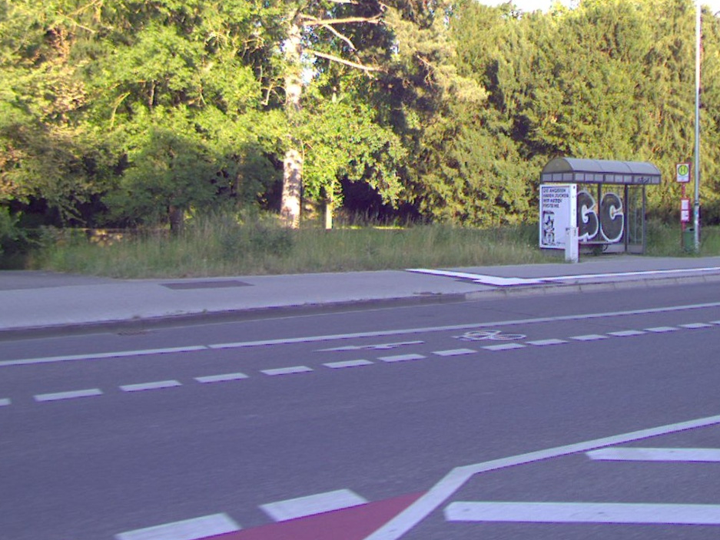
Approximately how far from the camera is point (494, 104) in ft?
183

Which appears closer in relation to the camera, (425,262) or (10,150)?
(425,262)

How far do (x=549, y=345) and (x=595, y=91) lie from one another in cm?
4393

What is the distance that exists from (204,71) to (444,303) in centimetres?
1627

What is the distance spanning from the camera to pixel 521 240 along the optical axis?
864 inches

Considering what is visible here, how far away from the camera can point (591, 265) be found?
56.9ft

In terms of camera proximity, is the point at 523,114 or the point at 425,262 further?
the point at 523,114

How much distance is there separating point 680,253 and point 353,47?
26758 mm

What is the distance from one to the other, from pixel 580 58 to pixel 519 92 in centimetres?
502

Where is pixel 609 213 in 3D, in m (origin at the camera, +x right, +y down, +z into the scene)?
(8.47, -1.87, 25.71)

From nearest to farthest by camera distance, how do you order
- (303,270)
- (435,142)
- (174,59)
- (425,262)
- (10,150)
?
(303,270)
(425,262)
(10,150)
(174,59)
(435,142)

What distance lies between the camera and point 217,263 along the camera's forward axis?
16.7m

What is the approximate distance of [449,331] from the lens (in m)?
9.39

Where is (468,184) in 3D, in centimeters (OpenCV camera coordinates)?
(814, -616, 5662)

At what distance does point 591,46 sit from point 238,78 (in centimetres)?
3319

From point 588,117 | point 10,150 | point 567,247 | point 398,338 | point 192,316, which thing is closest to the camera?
point 398,338

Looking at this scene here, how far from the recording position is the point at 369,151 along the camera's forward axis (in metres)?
47.6

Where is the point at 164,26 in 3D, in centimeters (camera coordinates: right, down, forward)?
(-626, -750, 2368)

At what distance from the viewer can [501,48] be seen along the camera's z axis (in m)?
55.2

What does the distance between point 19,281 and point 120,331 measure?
5.18m

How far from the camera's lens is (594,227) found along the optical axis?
24883 millimetres

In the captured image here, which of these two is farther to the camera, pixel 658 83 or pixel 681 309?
pixel 658 83

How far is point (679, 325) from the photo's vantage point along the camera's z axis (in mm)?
9768
